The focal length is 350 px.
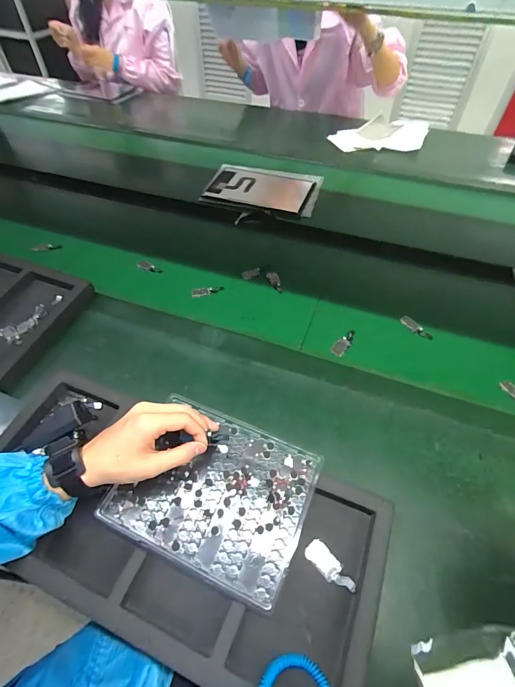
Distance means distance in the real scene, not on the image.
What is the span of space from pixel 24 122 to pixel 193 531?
55.45 inches

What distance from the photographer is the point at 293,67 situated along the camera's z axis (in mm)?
1181

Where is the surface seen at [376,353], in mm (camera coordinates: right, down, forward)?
(193, 16, 571)

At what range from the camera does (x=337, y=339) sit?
1.934 feet

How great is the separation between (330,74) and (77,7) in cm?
101.6

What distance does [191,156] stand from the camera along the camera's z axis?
106.7 cm

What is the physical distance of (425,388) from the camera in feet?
1.760

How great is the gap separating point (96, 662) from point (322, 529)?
12.77 inches

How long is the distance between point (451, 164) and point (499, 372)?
0.735 m

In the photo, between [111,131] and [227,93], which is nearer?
[111,131]

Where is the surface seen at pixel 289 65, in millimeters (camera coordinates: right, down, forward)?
(109, -931, 1176)

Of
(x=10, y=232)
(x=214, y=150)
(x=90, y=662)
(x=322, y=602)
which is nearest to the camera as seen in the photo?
(x=322, y=602)

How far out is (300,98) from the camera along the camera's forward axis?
1.276 meters

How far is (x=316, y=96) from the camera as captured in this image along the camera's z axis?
126.3cm

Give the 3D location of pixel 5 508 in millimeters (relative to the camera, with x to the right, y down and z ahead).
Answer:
(-244, 159, 340)

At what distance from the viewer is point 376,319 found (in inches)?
24.33

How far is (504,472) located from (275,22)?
3.170 ft

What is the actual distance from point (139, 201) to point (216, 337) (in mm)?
504

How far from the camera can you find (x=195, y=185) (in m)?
1.014

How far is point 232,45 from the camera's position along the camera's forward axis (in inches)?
45.76

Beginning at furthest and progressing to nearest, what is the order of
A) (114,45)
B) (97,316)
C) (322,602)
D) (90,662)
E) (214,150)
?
(114,45) > (214,150) > (97,316) > (90,662) > (322,602)

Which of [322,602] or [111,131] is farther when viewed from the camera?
[111,131]
